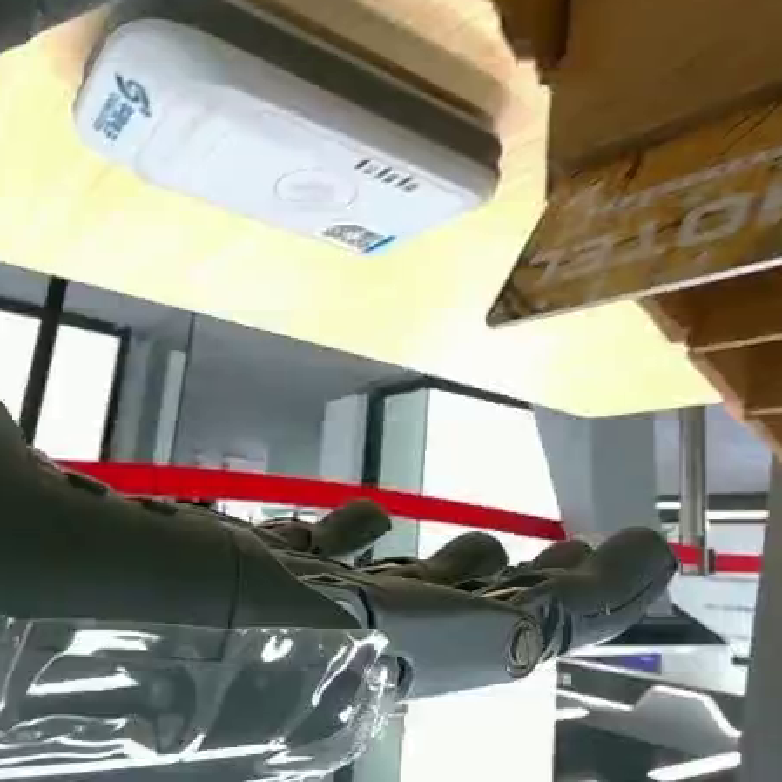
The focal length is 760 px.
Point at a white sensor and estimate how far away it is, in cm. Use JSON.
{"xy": [281, 138], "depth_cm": 22.9}
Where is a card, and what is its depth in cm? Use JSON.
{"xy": [690, 199], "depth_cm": 10.2}
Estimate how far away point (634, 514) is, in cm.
155.3
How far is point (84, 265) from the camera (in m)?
0.420
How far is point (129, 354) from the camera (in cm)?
317.4
